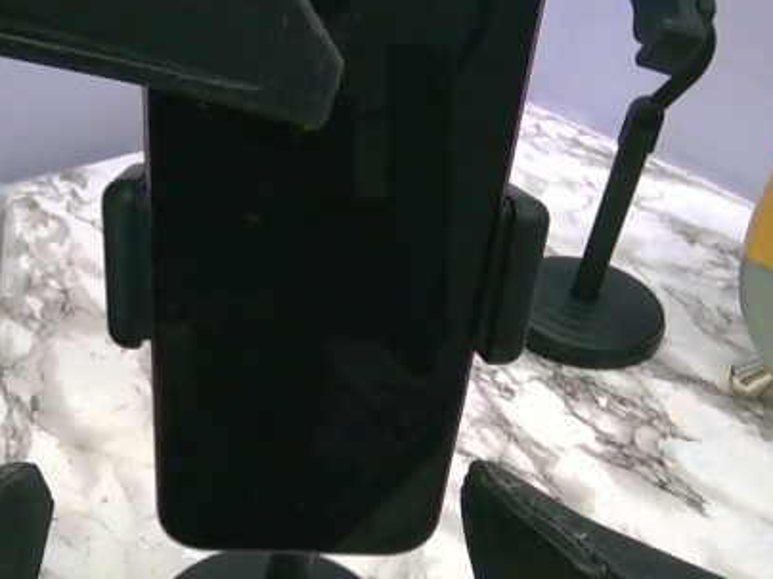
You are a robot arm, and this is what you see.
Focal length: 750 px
Say whether the arm needs to shift left or right to align with the black phone stand near column 599, row 318.
Right.
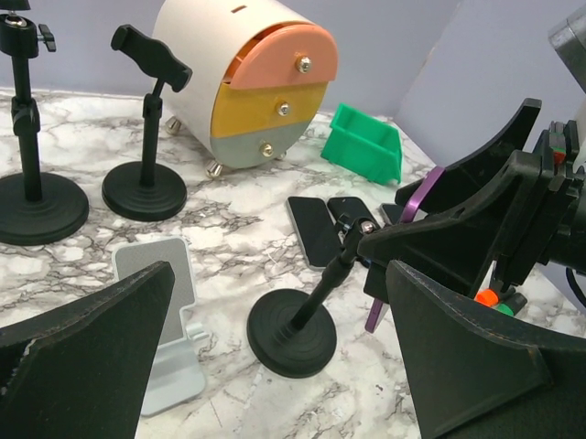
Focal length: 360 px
Say whether the arm needs to shift left or right to align with the phone near column 320, row 242.
Right.
